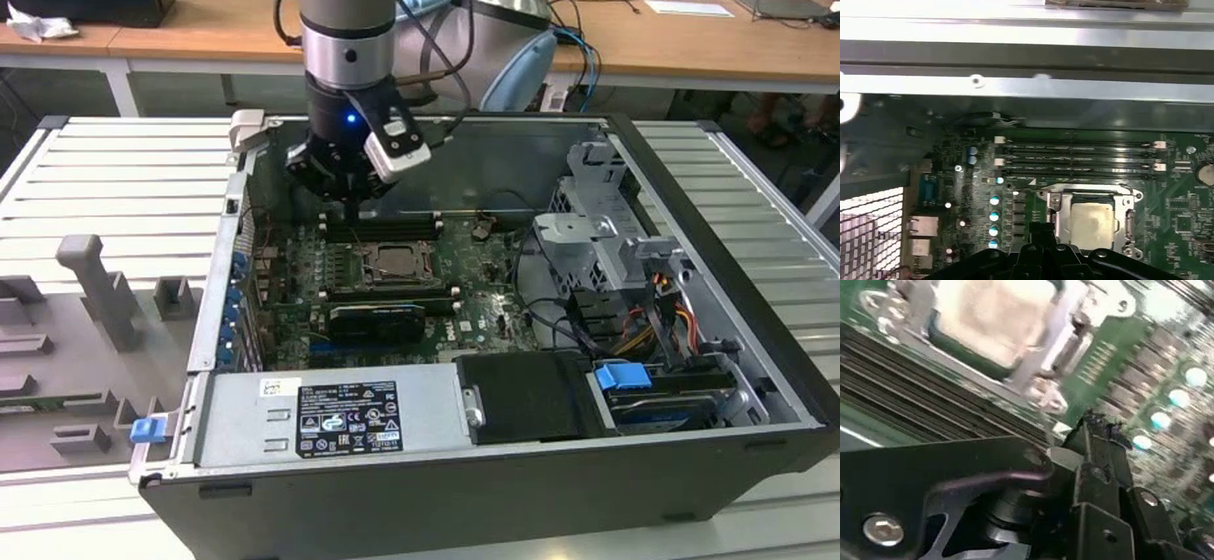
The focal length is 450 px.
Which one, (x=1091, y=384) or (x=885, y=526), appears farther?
(x=1091, y=384)

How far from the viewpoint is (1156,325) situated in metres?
0.197

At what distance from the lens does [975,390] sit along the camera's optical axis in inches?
8.70

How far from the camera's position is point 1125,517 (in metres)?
0.115

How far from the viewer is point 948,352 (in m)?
0.211

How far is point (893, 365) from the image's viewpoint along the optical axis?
0.218m

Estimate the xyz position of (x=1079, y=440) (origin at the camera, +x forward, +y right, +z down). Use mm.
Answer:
(148, 18, 7)

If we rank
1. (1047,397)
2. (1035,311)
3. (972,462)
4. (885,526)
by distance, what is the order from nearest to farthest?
(885,526)
(972,462)
(1035,311)
(1047,397)

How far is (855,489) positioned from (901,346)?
0.148 meters

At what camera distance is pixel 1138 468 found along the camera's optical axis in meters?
0.233

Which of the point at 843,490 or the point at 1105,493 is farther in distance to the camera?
the point at 1105,493

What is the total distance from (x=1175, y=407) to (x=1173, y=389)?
0.044 ft

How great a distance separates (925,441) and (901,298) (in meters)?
0.073

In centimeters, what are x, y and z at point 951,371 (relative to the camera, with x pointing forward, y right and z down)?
(21.8, -3.5, -2.2)

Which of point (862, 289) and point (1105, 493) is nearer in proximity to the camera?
point (1105, 493)

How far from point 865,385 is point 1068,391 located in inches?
3.84

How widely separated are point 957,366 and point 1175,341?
0.326 ft

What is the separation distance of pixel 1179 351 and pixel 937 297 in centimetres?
10.8

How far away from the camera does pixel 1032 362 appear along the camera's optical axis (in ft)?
0.680

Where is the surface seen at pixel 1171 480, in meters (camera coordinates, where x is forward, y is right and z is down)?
(0.235, 0.078, 0.033)

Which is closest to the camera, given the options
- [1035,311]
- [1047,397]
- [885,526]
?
[885,526]

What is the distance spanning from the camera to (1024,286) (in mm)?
190

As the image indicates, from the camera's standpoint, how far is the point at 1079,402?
219 mm
